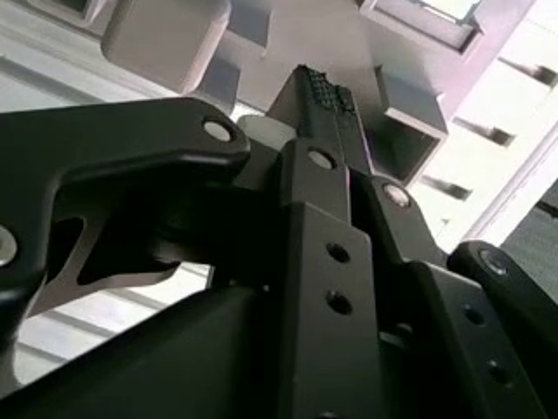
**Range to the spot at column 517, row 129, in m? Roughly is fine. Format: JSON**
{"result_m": 0.37}

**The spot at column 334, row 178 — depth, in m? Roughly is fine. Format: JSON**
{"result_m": 0.12}

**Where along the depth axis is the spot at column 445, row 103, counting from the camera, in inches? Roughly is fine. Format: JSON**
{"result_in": 14}

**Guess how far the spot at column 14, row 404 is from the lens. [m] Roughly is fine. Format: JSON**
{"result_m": 0.06}

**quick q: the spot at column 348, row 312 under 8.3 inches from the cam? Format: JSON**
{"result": true}

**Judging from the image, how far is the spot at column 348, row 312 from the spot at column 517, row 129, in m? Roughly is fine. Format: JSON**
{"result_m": 0.31}

